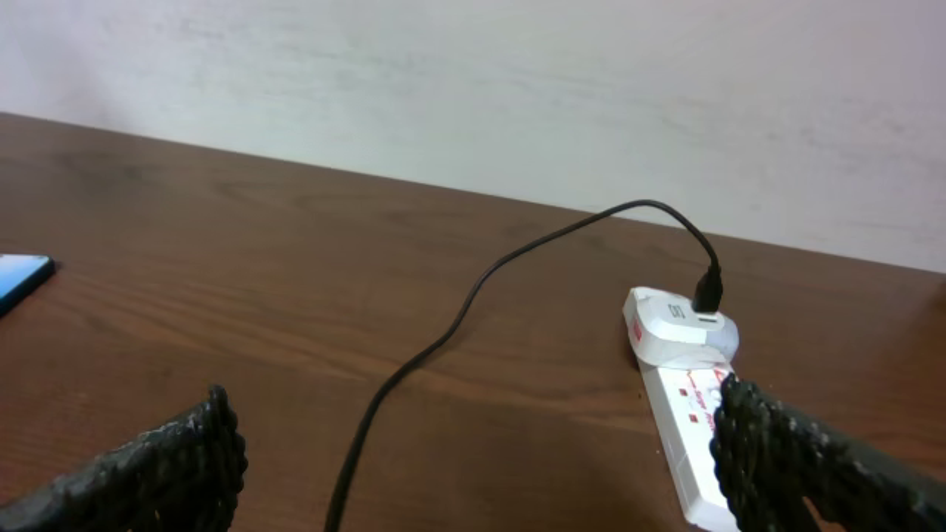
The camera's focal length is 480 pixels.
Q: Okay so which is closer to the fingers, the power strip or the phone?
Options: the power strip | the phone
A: the power strip
